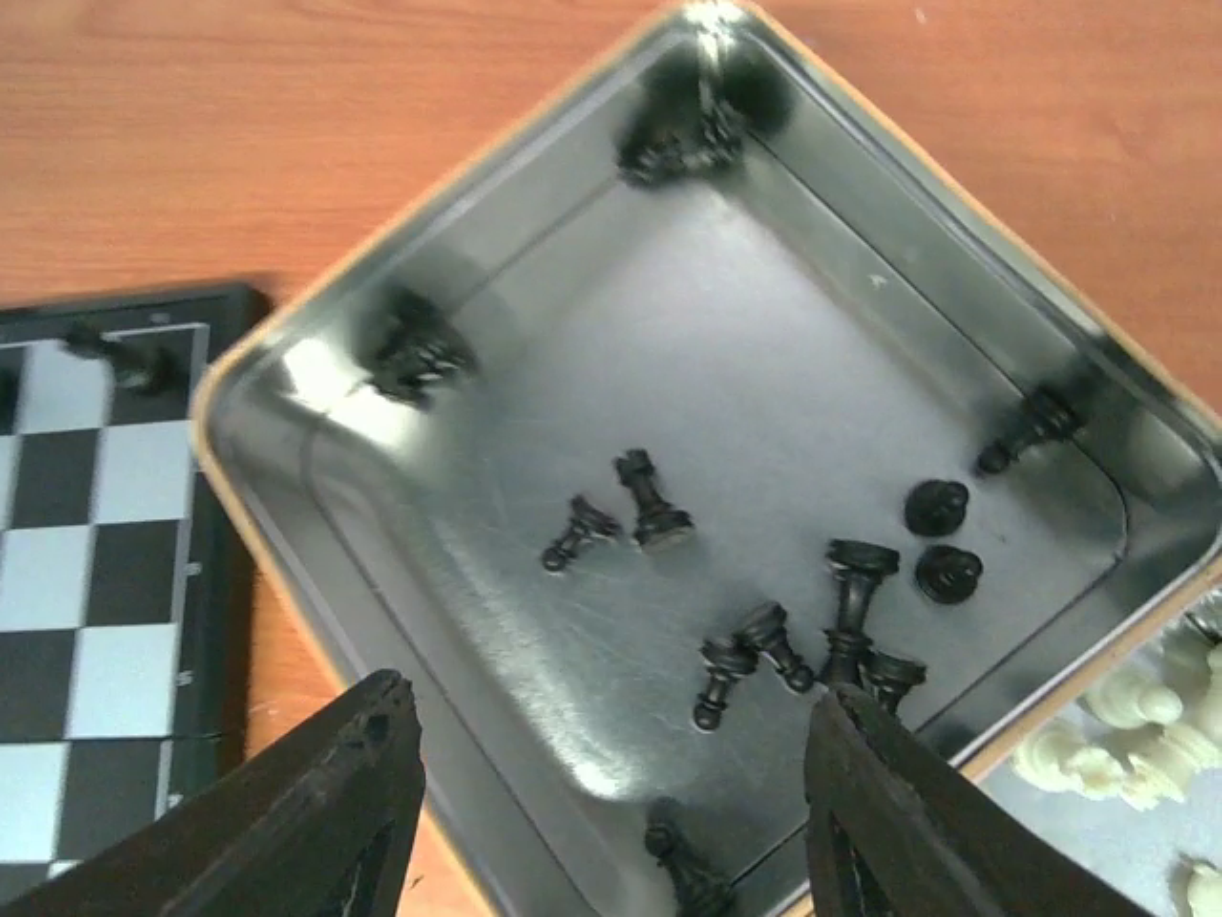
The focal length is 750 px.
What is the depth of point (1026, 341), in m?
0.187
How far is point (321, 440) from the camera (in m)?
0.241
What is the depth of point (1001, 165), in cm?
22.8
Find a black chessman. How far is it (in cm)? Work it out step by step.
Position in the image: (663, 524)
Edge pixels: (617, 460), (672, 543)
Apparent size = sqrt((672 - 617)^2 + (543 - 460)^2) = 100 px
Actual size: about 2.8 cm
Distance from the camera = focal length * actual size / apparent size = 750 * 2.8 / 100 = 21.0 cm
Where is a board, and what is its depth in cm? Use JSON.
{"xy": [125, 564], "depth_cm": 22.7}
